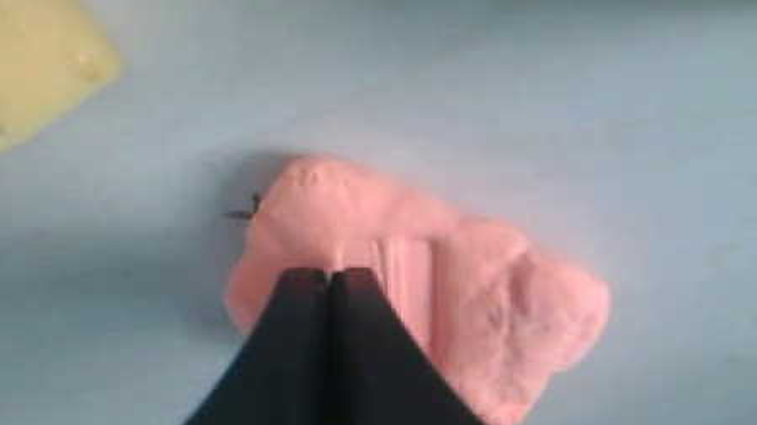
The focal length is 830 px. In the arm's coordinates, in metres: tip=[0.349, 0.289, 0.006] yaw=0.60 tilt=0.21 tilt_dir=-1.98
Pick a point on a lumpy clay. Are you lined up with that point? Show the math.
Lumpy clay: pixel (493, 300)
Where the gripper would land: (356, 224)
Offset right in the picture ≈ 0.023 m
Offset up in the picture ≈ 0.000 m
Picture right, in the arm's axes = (cos(yaw), sin(yaw)) = (cos(0.60), sin(0.60)) = (0.825, 0.565)
Picture up, in the arm's axes = (-sin(yaw), cos(yaw)) = (-0.565, 0.825)
Move = offset right × picture right + offset up × picture up = 0.023 × (0.825, 0.565) + 0.000 × (-0.565, 0.825) = (0.019, 0.013) m
New position = tip + move = (0.349, 0.289) + (0.019, 0.013) = (0.368, 0.302) m
Distance to move = √(0.019² + 0.013²) = 0.023 m
Lined up (within 0.02 m)? 0.023 ≥ 0.02, so no
